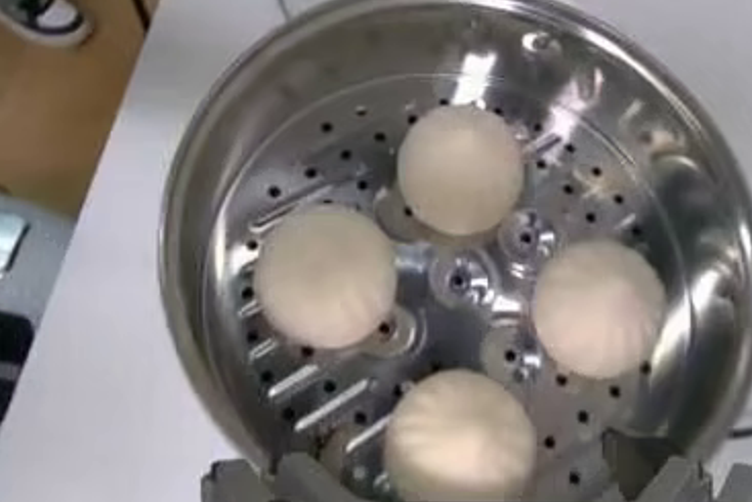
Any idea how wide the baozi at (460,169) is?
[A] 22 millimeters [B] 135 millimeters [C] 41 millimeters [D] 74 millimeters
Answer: [D]
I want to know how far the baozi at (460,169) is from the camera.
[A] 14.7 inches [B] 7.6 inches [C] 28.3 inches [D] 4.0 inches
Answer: [A]
